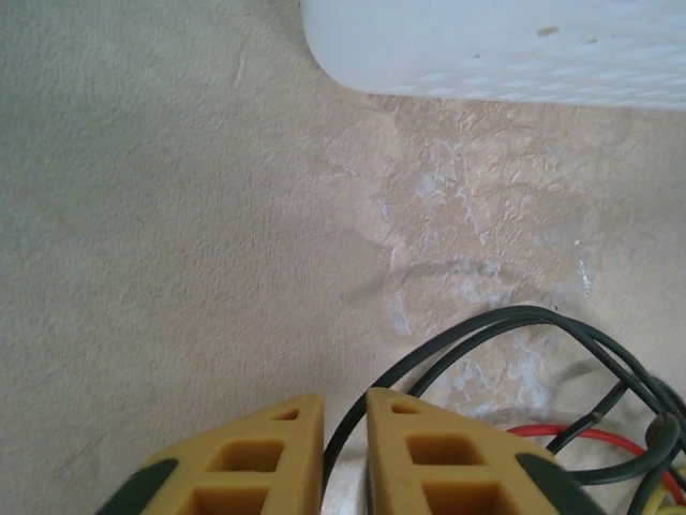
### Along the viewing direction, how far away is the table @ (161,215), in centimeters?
9.9

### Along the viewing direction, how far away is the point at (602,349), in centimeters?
13.6

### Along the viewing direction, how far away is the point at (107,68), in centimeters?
9.7

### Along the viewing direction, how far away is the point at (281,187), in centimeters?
10.9

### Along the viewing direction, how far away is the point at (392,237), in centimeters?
11.8

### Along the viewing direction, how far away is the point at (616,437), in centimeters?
13.6

